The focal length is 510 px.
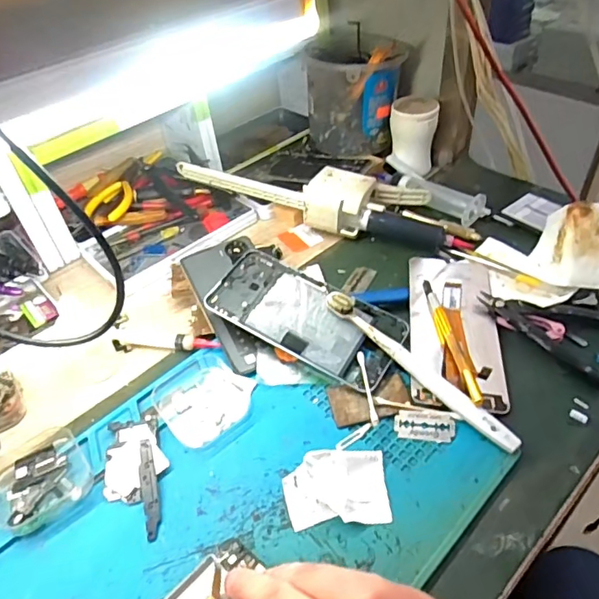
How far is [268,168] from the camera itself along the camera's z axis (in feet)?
2.16

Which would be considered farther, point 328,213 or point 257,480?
point 328,213

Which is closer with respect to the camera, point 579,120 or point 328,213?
point 328,213

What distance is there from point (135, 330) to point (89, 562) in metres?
0.21

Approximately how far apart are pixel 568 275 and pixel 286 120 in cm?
50.3

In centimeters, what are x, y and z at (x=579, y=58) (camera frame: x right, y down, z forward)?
(57.3, -49.4, 104.8)

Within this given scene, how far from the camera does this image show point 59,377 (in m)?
0.45

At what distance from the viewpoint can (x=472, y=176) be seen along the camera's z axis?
613 mm

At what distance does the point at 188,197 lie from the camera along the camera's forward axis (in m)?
0.60

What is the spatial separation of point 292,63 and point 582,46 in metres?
0.68

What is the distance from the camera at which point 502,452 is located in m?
0.35

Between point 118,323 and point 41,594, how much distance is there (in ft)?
0.76

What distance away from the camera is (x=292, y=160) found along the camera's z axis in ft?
2.19

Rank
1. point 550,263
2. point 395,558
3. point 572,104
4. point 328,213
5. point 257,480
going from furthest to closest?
point 572,104
point 328,213
point 550,263
point 257,480
point 395,558

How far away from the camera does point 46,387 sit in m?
0.44

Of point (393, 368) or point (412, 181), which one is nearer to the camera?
point (393, 368)

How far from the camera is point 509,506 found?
0.33 meters

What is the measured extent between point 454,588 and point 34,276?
0.47 meters

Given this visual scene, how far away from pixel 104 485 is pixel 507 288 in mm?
372

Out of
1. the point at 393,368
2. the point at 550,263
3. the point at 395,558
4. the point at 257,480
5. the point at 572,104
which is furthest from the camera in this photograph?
the point at 572,104

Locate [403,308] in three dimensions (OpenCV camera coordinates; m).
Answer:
(0.091, 0.008, 0.448)

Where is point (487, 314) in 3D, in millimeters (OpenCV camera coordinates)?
(162, 13, 441)

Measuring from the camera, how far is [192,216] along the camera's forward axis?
0.57 metres
